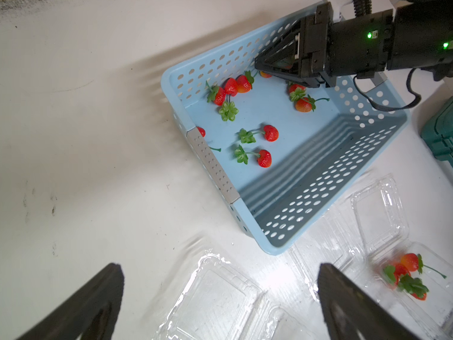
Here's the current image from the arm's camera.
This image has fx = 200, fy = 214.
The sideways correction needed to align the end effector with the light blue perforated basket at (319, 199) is 0.116 meters to the right.
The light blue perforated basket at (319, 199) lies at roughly 0.237 meters from the camera.
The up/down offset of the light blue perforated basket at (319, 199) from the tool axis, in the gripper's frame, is 0.058 meters down.
